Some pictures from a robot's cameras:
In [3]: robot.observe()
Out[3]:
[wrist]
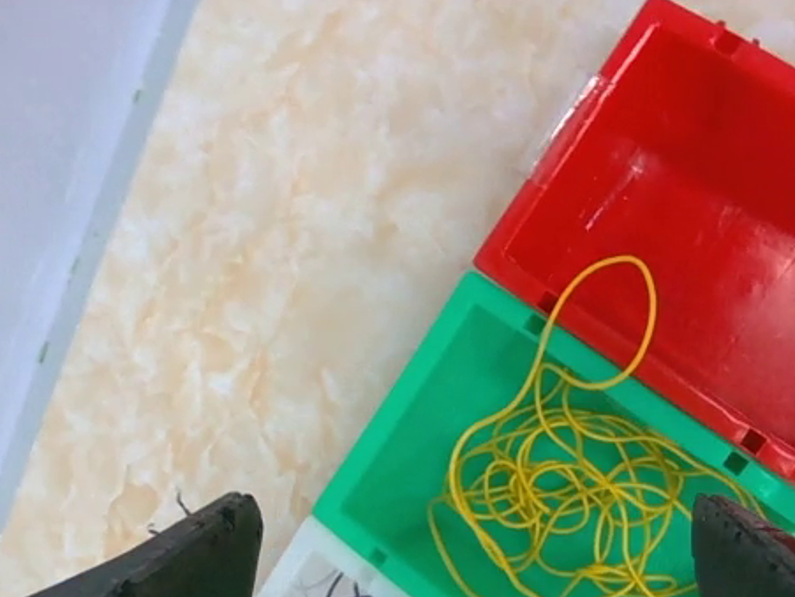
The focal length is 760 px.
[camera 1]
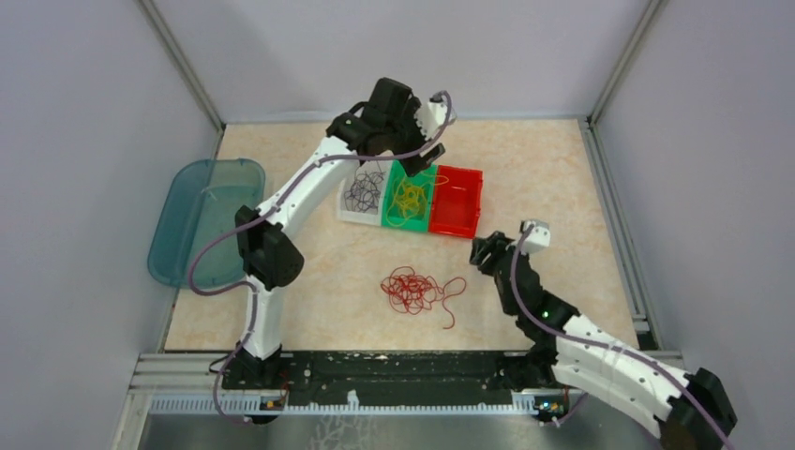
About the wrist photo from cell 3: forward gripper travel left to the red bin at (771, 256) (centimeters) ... 19
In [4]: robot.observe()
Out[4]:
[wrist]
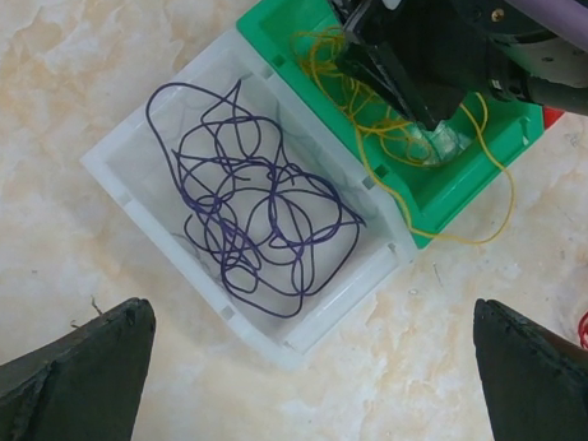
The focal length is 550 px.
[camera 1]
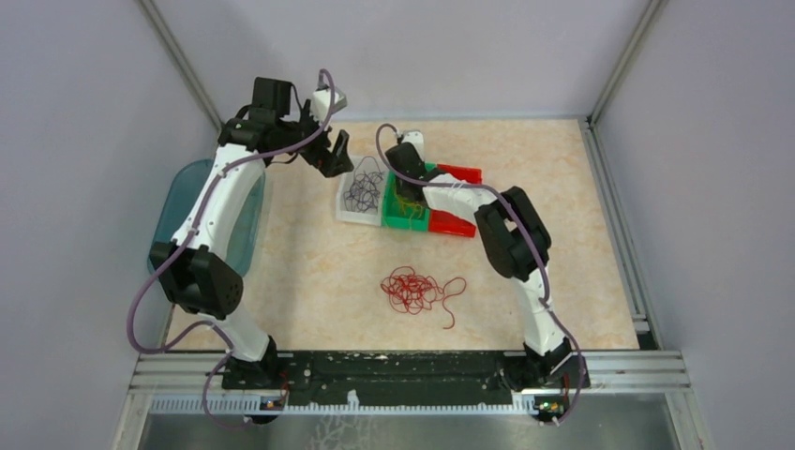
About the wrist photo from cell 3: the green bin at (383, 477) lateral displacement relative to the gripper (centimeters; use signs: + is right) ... -4
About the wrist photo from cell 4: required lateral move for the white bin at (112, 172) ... left
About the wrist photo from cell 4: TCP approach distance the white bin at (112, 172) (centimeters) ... 16
